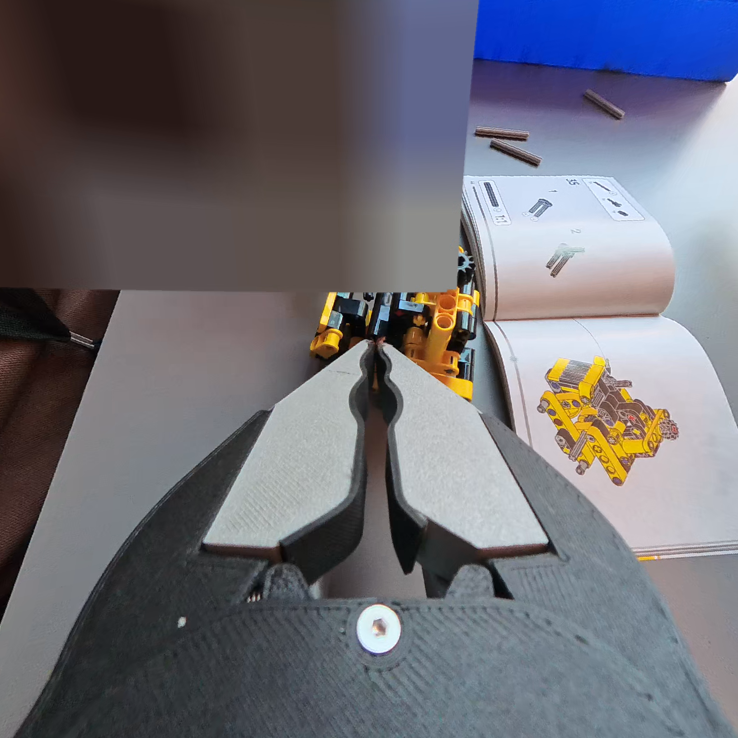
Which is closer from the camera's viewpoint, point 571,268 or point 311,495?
point 311,495

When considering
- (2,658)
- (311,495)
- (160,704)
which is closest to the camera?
(160,704)

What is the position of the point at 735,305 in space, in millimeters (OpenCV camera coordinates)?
(211, -36, 206)

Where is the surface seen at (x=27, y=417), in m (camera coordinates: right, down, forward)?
(-0.193, 0.028, 0.210)

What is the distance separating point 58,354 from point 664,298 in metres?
0.353

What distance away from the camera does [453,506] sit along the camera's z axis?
7.0 cm

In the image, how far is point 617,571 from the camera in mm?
59

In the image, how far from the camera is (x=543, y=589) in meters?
0.056

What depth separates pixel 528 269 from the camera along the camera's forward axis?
0.639 feet

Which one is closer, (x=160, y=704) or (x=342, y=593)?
(x=160, y=704)

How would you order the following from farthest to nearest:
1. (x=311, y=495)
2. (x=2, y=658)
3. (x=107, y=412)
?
(x=107, y=412) → (x=2, y=658) → (x=311, y=495)

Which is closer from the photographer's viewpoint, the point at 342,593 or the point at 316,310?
the point at 342,593

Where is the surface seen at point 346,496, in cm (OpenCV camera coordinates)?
(-0.4, 2.6, 7.2)

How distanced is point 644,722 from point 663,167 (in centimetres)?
34.3

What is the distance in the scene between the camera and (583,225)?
0.679 ft

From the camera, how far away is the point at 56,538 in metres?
0.150

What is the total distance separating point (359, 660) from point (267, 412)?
0.203ft

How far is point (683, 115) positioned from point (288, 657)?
0.436m

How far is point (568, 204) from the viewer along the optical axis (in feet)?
0.724

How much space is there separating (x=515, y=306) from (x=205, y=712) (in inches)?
7.76

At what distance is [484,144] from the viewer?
275 millimetres

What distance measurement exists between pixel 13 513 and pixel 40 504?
0.039 feet

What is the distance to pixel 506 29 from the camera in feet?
1.004
